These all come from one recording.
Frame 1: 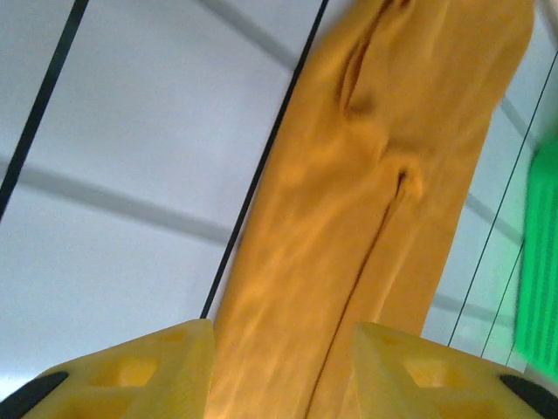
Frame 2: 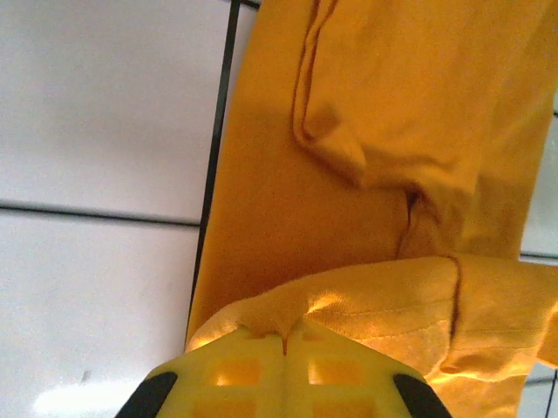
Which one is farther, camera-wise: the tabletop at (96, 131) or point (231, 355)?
the tabletop at (96, 131)
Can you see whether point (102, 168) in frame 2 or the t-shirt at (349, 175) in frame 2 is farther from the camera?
the t-shirt at (349, 175) in frame 2
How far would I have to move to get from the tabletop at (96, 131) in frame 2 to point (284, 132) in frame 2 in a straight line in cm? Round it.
~8 centimeters
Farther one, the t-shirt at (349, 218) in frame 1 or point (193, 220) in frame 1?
the t-shirt at (349, 218) in frame 1
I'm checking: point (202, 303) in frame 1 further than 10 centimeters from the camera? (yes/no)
yes
